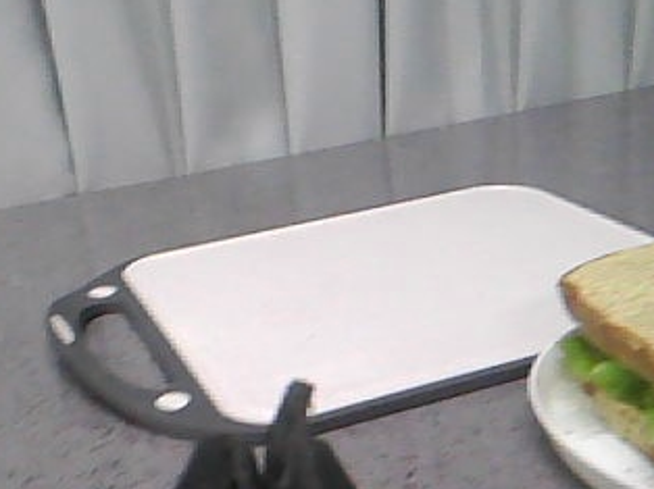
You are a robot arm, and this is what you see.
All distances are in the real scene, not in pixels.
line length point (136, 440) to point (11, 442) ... 0.059 m
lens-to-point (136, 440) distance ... 0.457 m
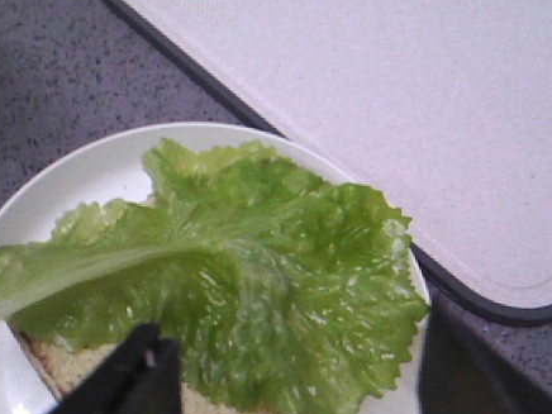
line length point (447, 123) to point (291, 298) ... 0.163 m
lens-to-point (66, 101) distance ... 0.312 m
